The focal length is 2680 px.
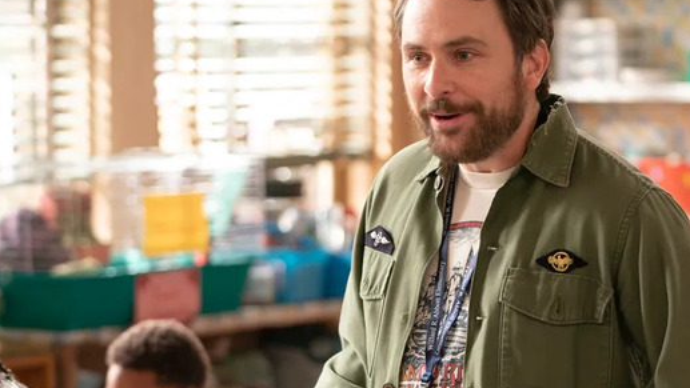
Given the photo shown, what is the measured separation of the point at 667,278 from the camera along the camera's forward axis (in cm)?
287

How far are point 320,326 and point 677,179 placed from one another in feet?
5.00

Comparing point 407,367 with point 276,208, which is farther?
point 276,208

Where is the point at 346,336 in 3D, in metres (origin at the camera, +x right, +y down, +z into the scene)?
(0.00, 0.18, 3.40)

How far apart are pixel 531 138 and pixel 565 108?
104 mm

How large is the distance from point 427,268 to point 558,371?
0.27 meters

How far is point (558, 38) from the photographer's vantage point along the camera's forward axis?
10.4m

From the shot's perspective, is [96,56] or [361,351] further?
[96,56]

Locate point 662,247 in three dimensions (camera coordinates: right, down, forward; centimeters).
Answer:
(34, 6, 290)

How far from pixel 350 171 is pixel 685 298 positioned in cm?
745

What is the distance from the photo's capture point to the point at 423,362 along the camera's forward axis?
311 cm

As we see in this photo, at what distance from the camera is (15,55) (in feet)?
28.0

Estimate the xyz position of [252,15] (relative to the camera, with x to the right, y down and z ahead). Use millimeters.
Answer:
(-333, -646, 9697)

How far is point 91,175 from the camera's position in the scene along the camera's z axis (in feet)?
27.8

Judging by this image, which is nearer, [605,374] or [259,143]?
[605,374]

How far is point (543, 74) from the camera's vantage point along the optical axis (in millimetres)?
3138

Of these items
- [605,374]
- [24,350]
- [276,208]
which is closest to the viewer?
[605,374]

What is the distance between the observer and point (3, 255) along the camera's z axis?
25.3 feet

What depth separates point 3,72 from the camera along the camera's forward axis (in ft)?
27.7

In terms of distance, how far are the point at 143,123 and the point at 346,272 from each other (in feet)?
2.81

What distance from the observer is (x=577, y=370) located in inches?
116

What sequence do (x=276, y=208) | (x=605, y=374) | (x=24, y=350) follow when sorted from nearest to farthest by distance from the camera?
(x=605, y=374) < (x=24, y=350) < (x=276, y=208)

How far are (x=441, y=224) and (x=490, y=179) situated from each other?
9cm
